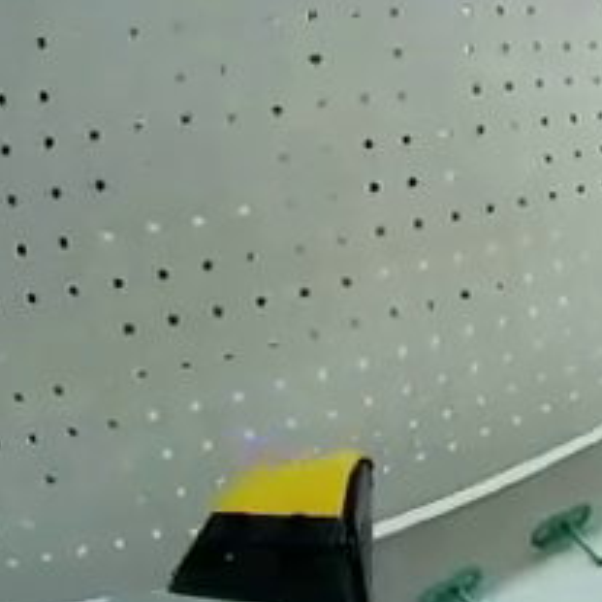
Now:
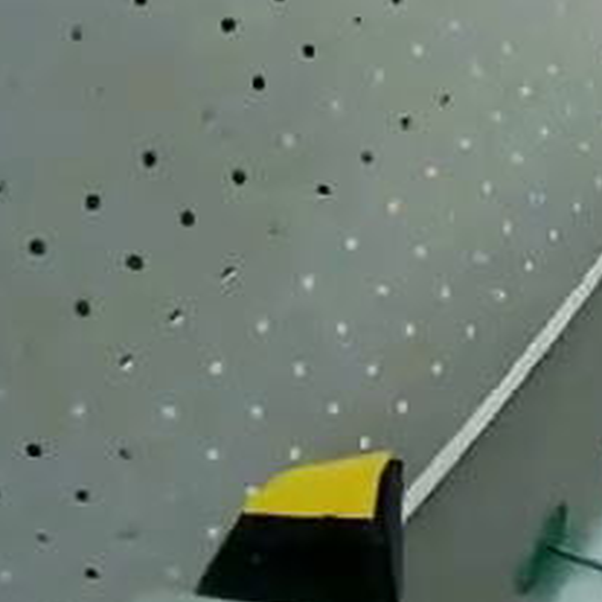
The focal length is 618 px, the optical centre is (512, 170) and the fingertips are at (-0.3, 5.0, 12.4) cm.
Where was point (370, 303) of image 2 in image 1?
[319, 419]
